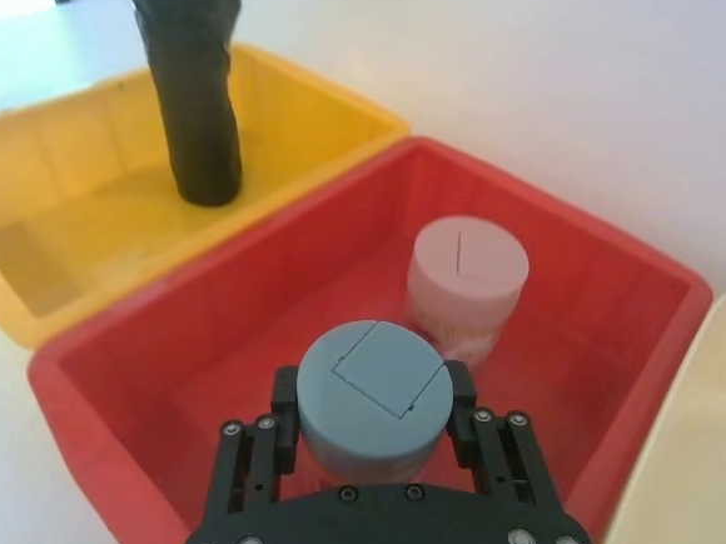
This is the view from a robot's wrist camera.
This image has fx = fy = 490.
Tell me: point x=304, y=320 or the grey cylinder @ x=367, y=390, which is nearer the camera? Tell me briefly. The grey cylinder @ x=367, y=390 sits closer.
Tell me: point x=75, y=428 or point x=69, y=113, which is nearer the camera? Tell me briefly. Point x=75, y=428 sits closer.
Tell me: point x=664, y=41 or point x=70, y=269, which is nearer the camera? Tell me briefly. Point x=664, y=41 sits closer.
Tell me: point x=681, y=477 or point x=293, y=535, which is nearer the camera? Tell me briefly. Point x=293, y=535 sits closer.
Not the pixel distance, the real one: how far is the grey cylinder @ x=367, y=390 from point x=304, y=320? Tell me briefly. Around 14.8 cm, point to point.
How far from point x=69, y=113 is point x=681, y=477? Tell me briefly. Roughly 41.9 cm in a straight line.
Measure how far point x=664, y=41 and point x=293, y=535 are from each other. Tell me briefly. Somewhere around 29.9 cm.
